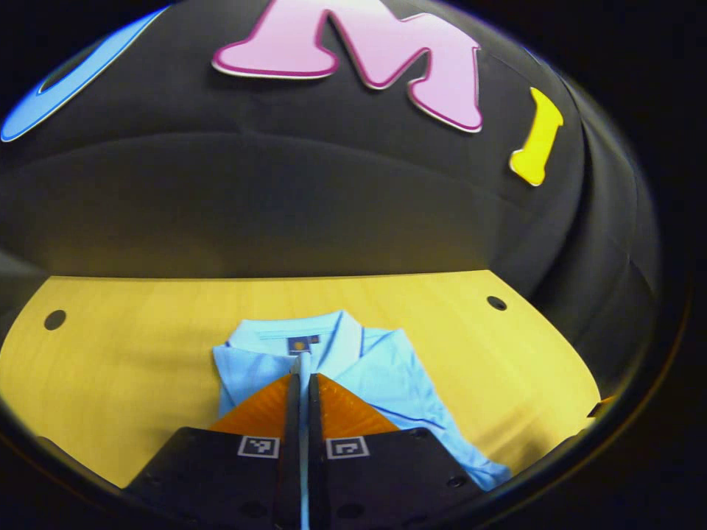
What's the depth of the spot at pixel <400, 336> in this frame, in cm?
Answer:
29.0 cm
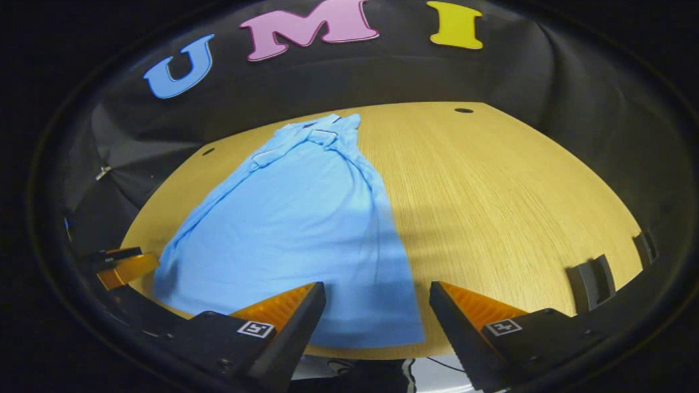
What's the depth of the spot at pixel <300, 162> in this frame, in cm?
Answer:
37.4 cm
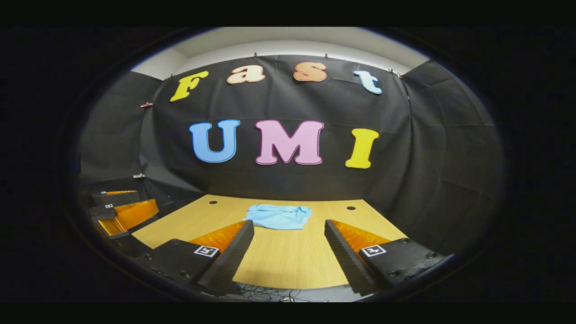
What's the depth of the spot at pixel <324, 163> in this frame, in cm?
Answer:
75.9 cm
